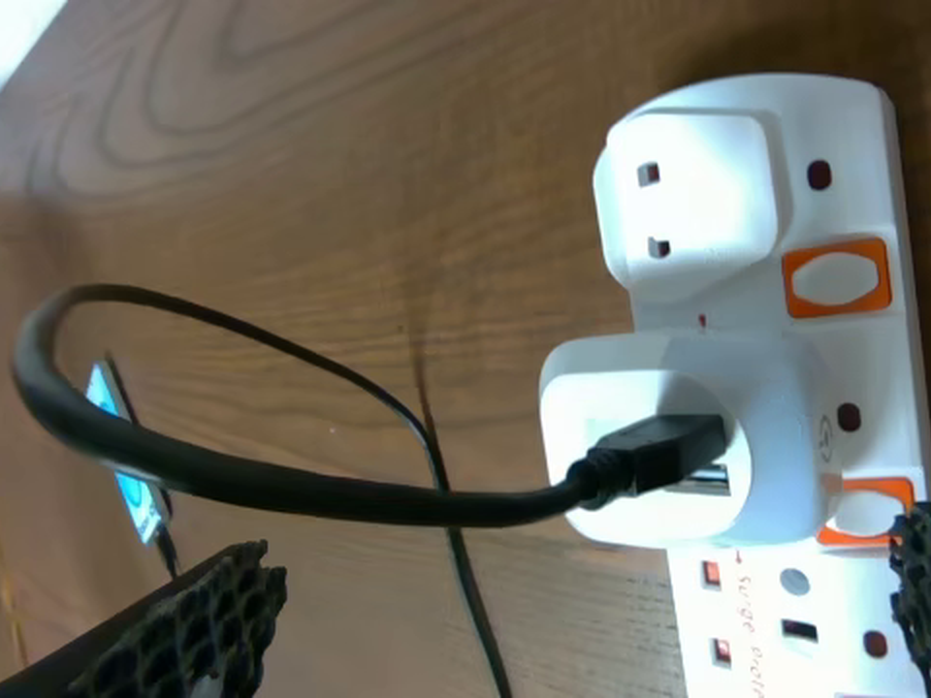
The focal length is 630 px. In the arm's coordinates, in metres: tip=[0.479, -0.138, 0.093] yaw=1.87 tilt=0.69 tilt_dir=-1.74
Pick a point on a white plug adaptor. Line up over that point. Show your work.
White plug adaptor: pixel (623, 379)
Going straight down, the gripper lands at: (686, 492)
Gap right in the image ≈ -0.015 m
Gap up in the image ≈ 0.022 m
Image right, in the arm's axes = (cos(yaw), sin(yaw)) = (cos(1.87), sin(1.87)) = (-0.295, 0.956)
Image up, in the arm's axes = (-sin(yaw), cos(yaw)) = (-0.956, -0.295)
Move = gap right × image right + gap up × image up = -0.015 × (-0.295, 0.956) + 0.022 × (-0.956, -0.295) = (-0.017, -0.021) m
Goal = tip + move = (0.479, -0.138) + (-0.017, -0.021) = (0.462, -0.159) m
Distance to move = √((-0.017)² + (-0.021)²) = 0.027 m
Already lined up (within 0.02 m)? 0.027 ≥ 0.02, so no
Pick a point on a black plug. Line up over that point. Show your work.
Black plug: pixel (648, 454)
Going straight down, the gripper lands at: (686, 492)
Gap right in the image ≈ 0.005 m (measured parallel to the ground, though from here the point appears left of the landing spot)
Gap up in the image ≈ 0.015 m
Image right, in the arm's axes = (cos(yaw), sin(yaw)) = (cos(1.87), sin(1.87)) = (-0.295, 0.956)
Image up, in the arm's axes = (-sin(yaw), cos(yaw)) = (-0.956, -0.295)
Move = gap right × image right + gap up × image up = 0.005 × (-0.295, 0.956) + 0.015 × (-0.956, -0.295) = (-0.016, 0.000) m
Goal = tip + move = (0.479, -0.138) + (-0.016, 0.000) = (0.463, -0.138) m
Distance to move = √((-0.016)² + 0.000²) = 0.016 m
Already lined up (within 0.02 m)? 0.016 < 0.02, so yes
